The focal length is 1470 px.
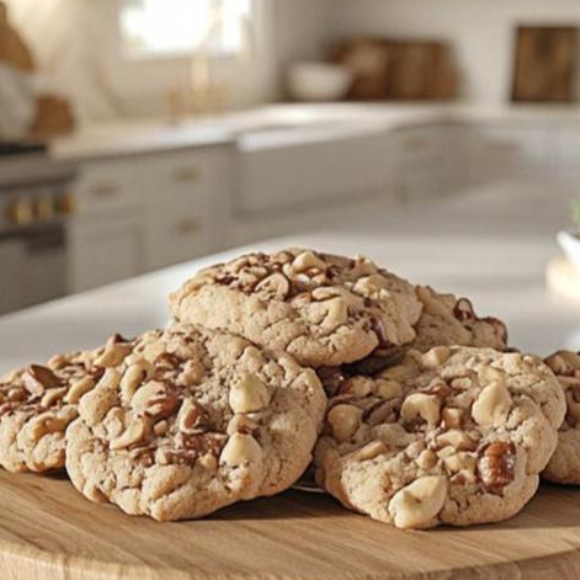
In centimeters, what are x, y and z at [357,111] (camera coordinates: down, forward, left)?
(-74, 613, -28)

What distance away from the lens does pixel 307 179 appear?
5161 mm

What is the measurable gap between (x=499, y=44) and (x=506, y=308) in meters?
4.71

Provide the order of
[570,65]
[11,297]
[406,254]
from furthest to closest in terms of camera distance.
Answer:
[570,65] → [11,297] → [406,254]

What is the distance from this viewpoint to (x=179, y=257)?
466cm

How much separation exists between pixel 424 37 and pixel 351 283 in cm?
561

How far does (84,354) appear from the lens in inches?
44.1

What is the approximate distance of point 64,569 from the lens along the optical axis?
2.82 feet

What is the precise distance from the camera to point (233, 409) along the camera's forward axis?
37.0 inches

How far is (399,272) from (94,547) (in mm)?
1261

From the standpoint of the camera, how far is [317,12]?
6.63 meters

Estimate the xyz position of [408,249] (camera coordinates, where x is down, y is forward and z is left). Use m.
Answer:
(-0.06, 2.31, -0.19)

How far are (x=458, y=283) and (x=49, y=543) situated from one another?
46.9 inches

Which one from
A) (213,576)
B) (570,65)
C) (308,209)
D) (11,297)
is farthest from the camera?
(570,65)

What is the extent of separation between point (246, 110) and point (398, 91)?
0.78 meters

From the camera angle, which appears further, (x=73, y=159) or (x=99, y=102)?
(x=99, y=102)

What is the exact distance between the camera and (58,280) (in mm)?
3990

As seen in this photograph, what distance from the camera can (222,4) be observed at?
6053 mm

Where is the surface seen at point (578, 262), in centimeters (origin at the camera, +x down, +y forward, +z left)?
(-3, 177, -35)

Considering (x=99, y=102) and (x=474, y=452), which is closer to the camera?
(x=474, y=452)

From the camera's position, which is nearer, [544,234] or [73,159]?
[544,234]

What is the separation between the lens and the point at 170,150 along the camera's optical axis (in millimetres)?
4471

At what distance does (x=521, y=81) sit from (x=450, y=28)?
1.35 ft
